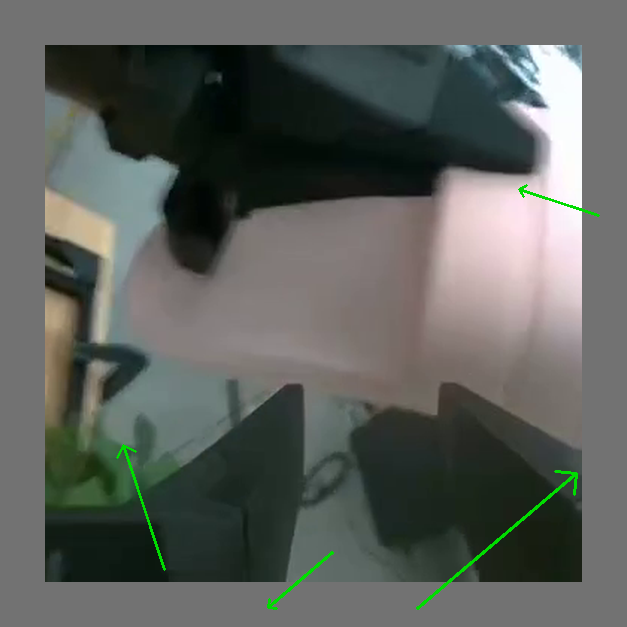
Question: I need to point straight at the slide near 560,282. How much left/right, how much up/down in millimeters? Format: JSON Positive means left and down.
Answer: {"left_mm": -42, "down_mm": -24}

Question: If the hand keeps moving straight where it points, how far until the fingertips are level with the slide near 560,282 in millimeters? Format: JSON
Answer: {"estimate_mm": 11}

